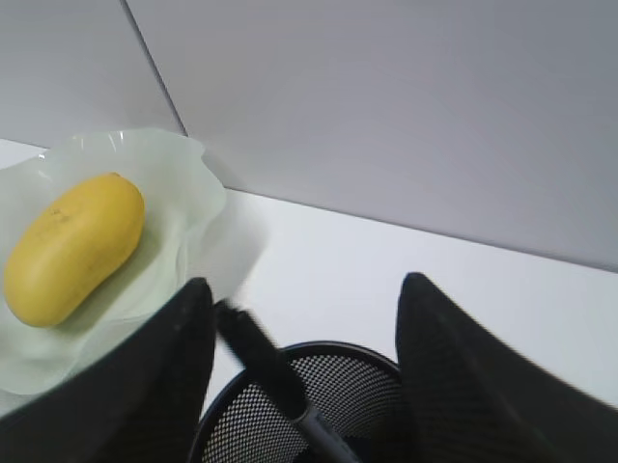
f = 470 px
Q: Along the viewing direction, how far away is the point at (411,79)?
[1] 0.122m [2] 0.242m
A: [2] 0.242m
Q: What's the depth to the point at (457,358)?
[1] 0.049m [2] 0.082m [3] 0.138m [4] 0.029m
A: [2] 0.082m
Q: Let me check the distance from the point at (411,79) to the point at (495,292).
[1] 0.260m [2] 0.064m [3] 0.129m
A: [3] 0.129m
